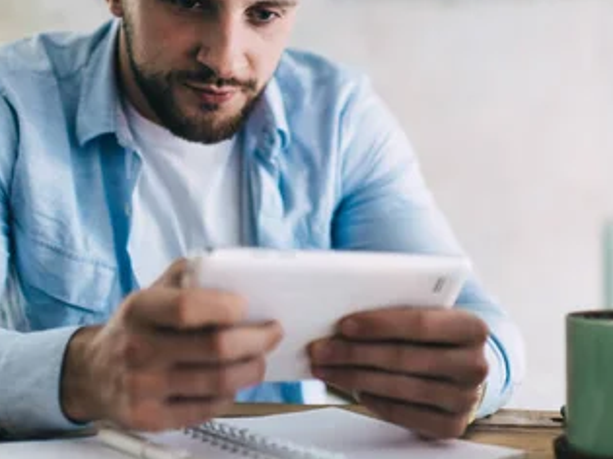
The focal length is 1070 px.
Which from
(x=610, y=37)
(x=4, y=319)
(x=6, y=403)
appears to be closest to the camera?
(x=6, y=403)

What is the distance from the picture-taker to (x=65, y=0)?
3529mm

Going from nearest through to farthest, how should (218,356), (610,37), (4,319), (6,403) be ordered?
(218,356) < (6,403) < (4,319) < (610,37)

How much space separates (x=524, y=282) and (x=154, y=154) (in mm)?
2146

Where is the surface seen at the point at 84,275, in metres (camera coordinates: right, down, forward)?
(-0.27, 0.06, 1.33)

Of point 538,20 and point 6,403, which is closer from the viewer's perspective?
point 6,403

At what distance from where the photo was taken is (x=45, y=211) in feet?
4.28

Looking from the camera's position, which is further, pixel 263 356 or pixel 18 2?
pixel 18 2

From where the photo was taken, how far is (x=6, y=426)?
3.07ft

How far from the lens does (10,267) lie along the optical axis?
1.35 metres

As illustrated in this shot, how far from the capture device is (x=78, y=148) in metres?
1.38

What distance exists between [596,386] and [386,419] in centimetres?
22

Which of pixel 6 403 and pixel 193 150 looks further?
pixel 193 150

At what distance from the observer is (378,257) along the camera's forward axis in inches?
31.1

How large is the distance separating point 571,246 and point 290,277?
2.78 metres

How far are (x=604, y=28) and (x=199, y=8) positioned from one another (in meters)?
2.32

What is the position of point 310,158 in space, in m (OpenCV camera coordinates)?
(0.01, -0.10, 1.49)

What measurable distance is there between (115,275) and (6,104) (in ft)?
0.83

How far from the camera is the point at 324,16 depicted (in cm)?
345

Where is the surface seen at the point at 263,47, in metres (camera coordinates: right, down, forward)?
(-0.05, -0.23, 1.36)

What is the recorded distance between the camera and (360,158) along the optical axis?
154 centimetres

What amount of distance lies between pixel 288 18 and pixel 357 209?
0.30 m

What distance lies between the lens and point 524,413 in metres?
1.08
